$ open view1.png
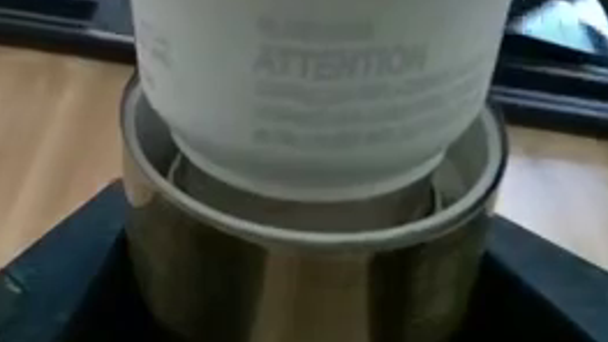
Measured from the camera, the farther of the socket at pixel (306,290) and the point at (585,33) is the point at (585,33).
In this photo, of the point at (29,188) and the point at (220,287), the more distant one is the point at (29,188).
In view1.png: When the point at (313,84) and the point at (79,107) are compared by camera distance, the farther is the point at (79,107).
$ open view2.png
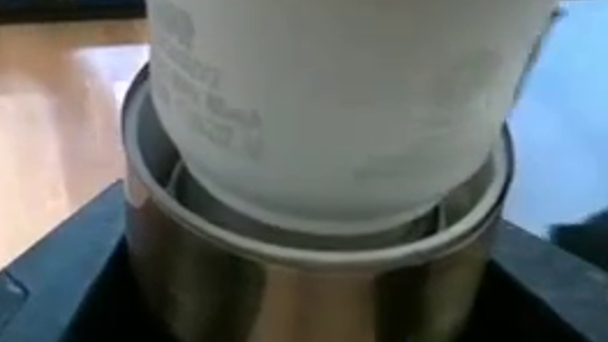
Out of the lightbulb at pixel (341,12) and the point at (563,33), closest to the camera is the lightbulb at pixel (341,12).
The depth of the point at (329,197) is 68 mm.
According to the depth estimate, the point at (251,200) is 69 mm from the camera.
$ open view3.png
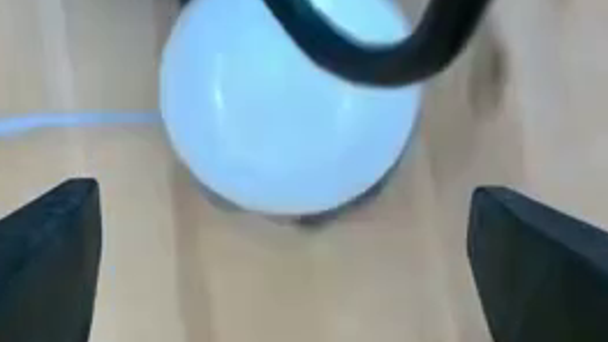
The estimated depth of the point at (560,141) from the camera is 312 mm.
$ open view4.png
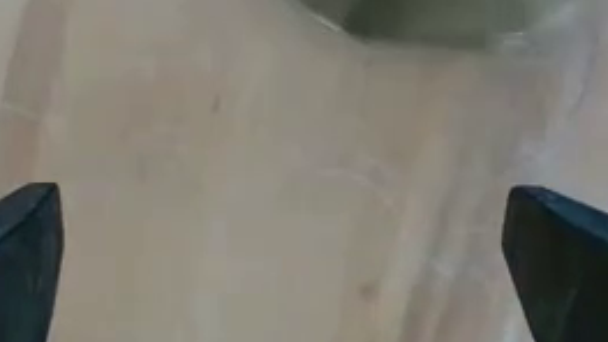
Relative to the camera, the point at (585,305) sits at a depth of 93 mm.
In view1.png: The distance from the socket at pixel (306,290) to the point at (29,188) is 407 mm.
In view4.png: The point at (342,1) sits 175 mm from the camera.
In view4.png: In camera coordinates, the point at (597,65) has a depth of 185 mm.
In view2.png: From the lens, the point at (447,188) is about 73 mm away.
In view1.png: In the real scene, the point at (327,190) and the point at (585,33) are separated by 688 mm, point to point.
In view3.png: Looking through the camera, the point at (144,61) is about 307 mm away.
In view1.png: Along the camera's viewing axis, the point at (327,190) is 69 mm out.
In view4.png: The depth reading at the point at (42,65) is 179 mm.
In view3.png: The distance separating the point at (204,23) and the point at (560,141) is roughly 194 mm.
